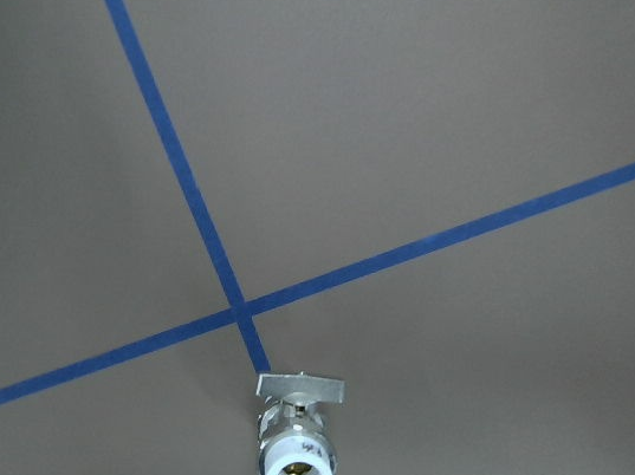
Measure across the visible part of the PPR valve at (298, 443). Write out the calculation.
Actual size: about 3.7 cm
Edges: (259, 443), (331, 443)
Size in the image = 331 - 259 = 72 px
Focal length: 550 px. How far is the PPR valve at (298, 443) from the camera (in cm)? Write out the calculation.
Distance = focal length * actual size / size in the image = 550 * 3.7 / 72 = 28.3 cm
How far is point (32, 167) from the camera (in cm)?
33.3
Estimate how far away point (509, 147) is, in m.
0.329
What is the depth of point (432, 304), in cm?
34.4
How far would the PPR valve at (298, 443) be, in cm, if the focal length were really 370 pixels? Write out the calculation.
Distance = focal length * actual size / size in the image = 370 * 3.7 / 72 = 19.0 cm
